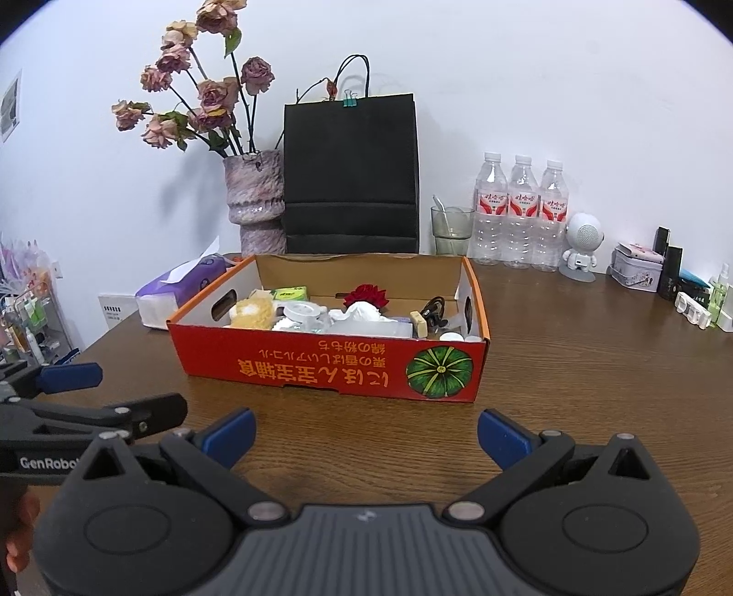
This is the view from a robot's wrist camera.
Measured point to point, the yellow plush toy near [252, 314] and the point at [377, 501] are 24 cm apart.
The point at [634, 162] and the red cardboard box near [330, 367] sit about 74 cm from each other.
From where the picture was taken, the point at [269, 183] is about 62 cm away.
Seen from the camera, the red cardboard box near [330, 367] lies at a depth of 31 cm.
